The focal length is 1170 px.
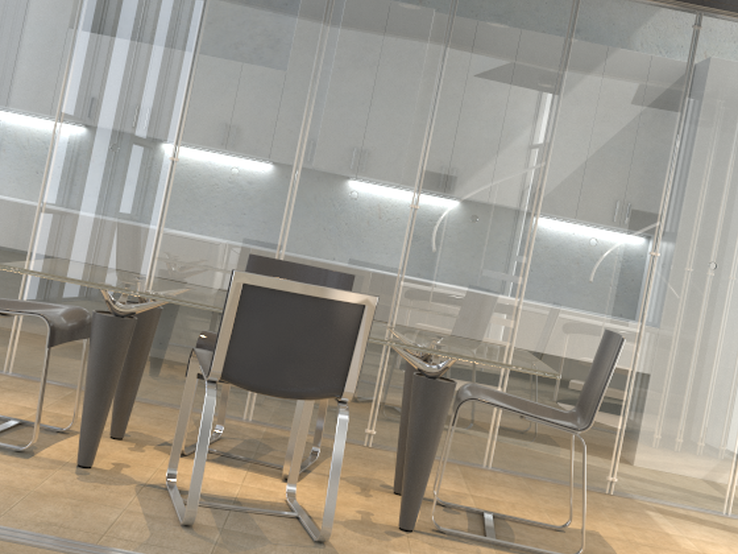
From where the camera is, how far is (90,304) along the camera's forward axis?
636 centimetres

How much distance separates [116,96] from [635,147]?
2848mm

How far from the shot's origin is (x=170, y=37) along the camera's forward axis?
629cm

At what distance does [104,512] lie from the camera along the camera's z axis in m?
4.16

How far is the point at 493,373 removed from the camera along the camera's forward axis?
6431mm

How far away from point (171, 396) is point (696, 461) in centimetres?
287

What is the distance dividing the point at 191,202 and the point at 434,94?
1444 mm

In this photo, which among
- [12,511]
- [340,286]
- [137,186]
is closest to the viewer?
[12,511]

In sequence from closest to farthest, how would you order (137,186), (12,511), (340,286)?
(12,511), (340,286), (137,186)

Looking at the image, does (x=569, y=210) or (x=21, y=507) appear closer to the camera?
(x=21, y=507)

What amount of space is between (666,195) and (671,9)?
1.02 m

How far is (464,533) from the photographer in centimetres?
484

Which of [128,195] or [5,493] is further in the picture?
[128,195]

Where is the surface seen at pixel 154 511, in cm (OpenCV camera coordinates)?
(-78, 84, 430)

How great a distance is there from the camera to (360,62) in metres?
6.34

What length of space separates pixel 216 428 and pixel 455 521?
1391 mm

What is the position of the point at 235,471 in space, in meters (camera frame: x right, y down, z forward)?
(-0.59, 0.85, 5.19)

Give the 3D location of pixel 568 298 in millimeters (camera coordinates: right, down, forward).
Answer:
(1089, 116, 6403)

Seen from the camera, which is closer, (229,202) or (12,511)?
(12,511)

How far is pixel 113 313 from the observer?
185 inches

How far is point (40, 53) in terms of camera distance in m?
6.32

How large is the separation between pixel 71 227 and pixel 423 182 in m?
1.93

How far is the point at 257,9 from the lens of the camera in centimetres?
630
